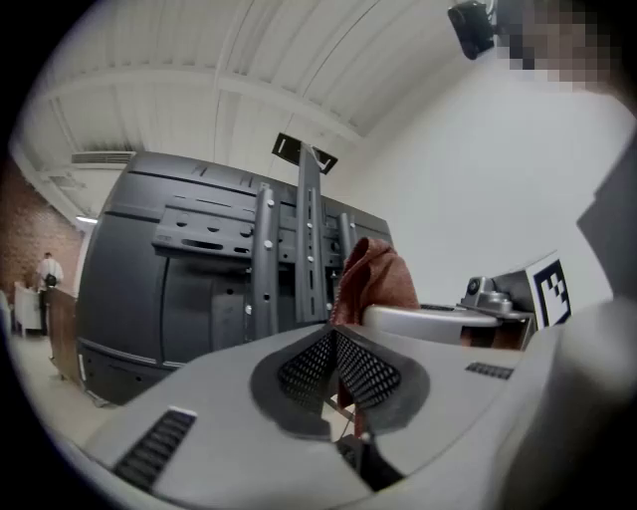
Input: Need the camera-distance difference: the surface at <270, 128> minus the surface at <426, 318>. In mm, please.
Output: around 1127 mm
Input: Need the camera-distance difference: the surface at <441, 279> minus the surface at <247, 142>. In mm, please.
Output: around -647 mm
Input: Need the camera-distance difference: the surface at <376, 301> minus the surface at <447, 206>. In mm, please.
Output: around -540 mm
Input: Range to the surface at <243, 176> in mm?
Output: around 408 mm
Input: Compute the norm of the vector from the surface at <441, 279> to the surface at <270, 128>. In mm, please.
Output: around 1888 mm
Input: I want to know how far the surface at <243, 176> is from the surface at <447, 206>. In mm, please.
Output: around 951 mm
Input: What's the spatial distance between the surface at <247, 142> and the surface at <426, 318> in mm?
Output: around 1962 mm
